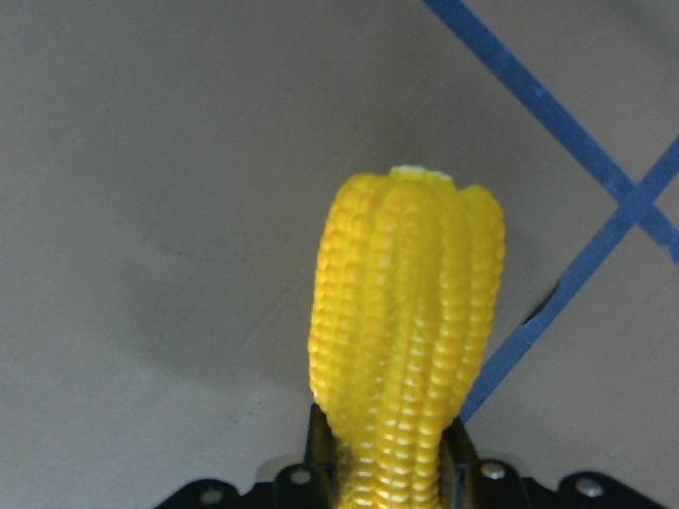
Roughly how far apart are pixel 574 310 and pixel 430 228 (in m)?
0.10

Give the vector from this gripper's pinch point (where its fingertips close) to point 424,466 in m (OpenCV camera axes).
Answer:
(0.010, -0.001, -0.028)

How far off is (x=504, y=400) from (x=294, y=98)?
134 mm

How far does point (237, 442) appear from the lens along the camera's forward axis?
0.17m

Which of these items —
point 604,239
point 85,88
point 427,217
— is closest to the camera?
point 427,217

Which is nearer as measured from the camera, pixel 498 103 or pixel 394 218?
pixel 394 218

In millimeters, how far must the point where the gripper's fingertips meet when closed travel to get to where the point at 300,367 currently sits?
35

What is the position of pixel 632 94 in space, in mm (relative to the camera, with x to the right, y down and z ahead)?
(105, -58, 178)

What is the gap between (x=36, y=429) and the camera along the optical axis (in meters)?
0.16

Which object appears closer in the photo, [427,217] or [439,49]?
[427,217]

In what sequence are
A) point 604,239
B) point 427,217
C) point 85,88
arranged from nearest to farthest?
1. point 427,217
2. point 85,88
3. point 604,239

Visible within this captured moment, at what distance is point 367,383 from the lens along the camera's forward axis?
129 millimetres

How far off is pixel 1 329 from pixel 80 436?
0.143 feet

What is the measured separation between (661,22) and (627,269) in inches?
3.57

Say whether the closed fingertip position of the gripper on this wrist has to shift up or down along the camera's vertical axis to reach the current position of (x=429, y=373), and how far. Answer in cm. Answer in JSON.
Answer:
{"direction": "up", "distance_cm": 2.7}

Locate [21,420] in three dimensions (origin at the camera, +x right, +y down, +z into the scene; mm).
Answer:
(-107, 55, 161)

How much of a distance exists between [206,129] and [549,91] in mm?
119

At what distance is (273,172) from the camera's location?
16.3 cm

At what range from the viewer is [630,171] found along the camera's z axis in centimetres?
18.2

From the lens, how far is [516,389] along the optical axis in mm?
187

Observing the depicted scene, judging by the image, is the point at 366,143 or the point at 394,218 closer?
the point at 394,218

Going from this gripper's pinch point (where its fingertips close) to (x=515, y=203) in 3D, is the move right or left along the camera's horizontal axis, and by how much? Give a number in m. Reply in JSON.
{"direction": "right", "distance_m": 0.050}

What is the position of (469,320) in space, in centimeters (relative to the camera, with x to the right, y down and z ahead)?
(3.2, 1.7, 12.7)

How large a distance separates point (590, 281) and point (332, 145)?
0.11m

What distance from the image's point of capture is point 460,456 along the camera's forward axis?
0.12 meters

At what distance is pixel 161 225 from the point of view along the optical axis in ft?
0.53

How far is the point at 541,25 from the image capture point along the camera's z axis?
170mm
